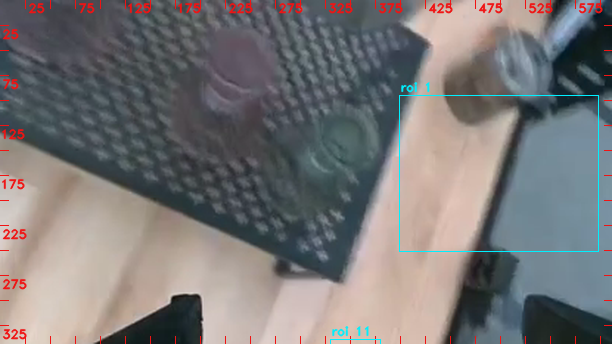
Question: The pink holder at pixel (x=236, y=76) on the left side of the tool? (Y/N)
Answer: Y

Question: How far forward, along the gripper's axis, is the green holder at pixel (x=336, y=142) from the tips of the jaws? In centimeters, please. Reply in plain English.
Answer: Around 17 cm forward.

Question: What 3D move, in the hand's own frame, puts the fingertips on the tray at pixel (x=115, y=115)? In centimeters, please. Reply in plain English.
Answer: I'd say 15 cm left, 2 cm up and 22 cm forward.

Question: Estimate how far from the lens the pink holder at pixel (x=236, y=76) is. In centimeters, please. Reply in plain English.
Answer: Its depth is about 25 cm.

